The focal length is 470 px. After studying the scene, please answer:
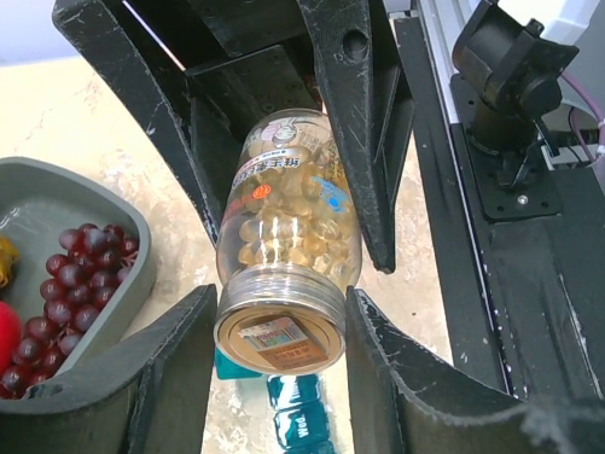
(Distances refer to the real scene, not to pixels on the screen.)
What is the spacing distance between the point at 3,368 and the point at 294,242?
374mm

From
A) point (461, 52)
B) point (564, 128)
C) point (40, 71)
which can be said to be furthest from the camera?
point (40, 71)

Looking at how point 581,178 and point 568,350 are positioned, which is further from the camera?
point 581,178

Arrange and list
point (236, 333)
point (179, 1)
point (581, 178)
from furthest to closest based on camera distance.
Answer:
point (581, 178), point (179, 1), point (236, 333)

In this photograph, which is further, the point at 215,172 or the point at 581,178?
the point at 581,178

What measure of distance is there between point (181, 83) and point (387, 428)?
0.148 m

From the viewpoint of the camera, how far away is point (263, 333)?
0.136 meters

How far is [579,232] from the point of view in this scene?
42.1 cm

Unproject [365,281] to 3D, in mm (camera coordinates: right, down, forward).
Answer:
(58, 51, 436)

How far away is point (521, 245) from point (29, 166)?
0.495 m

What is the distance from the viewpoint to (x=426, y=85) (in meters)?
0.557

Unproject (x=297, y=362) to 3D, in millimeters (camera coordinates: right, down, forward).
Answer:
(-1, 42, 144)

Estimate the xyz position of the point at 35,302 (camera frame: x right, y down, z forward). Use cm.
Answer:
(-26.5, 7.5, 46.7)

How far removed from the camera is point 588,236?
41.8cm

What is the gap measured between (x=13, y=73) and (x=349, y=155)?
2.351ft

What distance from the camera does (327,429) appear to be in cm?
35.2

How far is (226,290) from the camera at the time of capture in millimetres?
141

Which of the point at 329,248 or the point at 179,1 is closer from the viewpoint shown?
the point at 329,248

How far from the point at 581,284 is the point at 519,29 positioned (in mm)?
216

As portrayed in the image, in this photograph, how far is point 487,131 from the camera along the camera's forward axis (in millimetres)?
455

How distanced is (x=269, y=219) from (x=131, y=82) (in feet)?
0.233

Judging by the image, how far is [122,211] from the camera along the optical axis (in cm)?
44.2

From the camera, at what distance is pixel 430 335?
401mm
